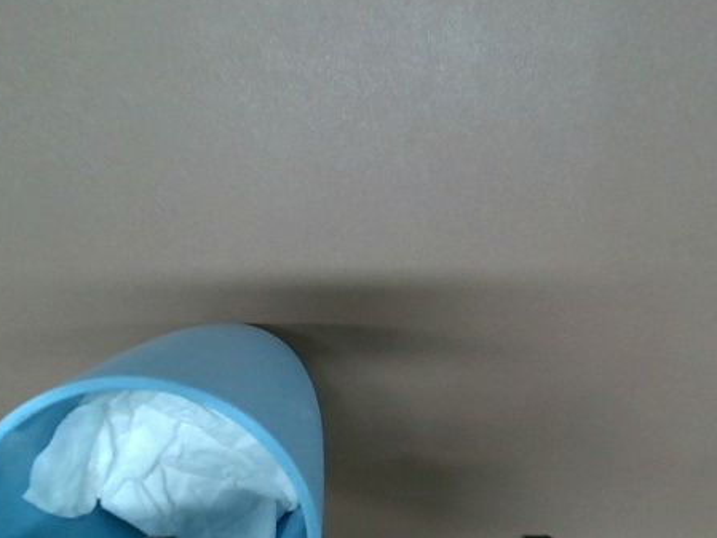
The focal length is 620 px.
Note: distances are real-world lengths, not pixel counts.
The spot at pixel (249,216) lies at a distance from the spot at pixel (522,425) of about 12.9 cm.
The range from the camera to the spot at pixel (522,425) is 23.2 cm.
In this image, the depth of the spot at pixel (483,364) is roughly 22.9 cm.
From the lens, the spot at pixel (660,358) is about 22.7 cm away.
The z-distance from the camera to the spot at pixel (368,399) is 23.2 cm.
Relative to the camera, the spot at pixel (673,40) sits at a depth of 21.2 cm.
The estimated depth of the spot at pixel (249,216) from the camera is 22.3 cm.
